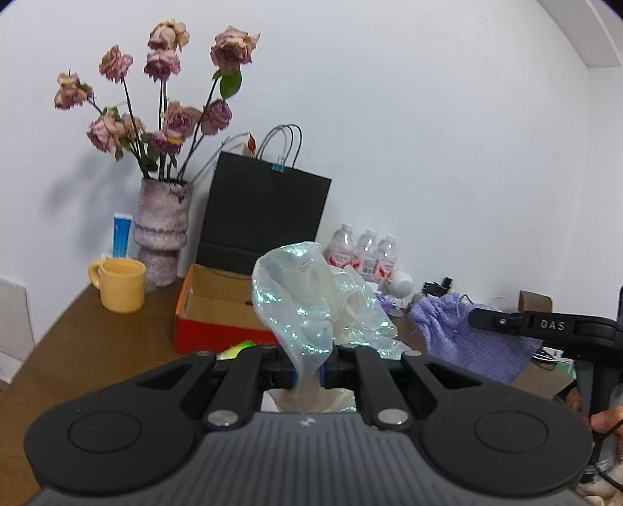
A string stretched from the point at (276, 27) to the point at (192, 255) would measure 65.4cm.
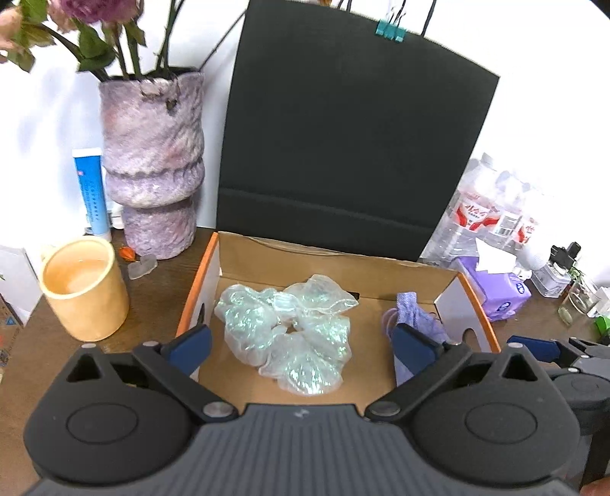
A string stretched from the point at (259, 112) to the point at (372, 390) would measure 30.3cm.
